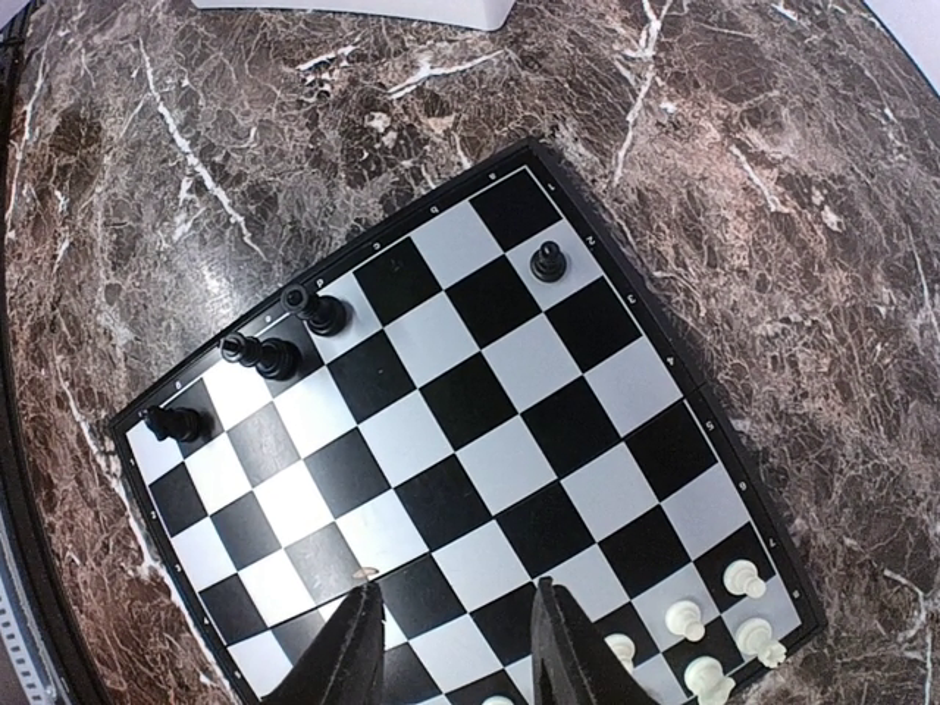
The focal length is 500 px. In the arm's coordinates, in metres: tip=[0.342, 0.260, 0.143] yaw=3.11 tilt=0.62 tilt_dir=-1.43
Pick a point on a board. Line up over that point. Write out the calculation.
Board: at (457, 398)
Where the gripper would land: (490, 520)
Error right in the image ≈ -0.014 m
Error up in the image ≈ 0.053 m
Image right, in the arm's axes = (cos(yaw), sin(yaw)) = (cos(3.11), sin(3.11)) = (-1.000, 0.032)
Image up, in the arm's axes = (-sin(yaw), cos(yaw)) = (-0.032, -1.000)
Move = error right · image right + error up · image up = -0.014 · (-1.000, 0.032) + 0.053 · (-0.032, -1.000) = (0.012, -0.053) m
Goal = tip + move = (0.342, 0.260) + (0.012, -0.053) = (0.354, 0.207) m
Distance to move = √(0.012² + (-0.053)²) = 0.054 m
Lined up before moving (within 0.02 m)? 0.054 ≥ 0.02, so no
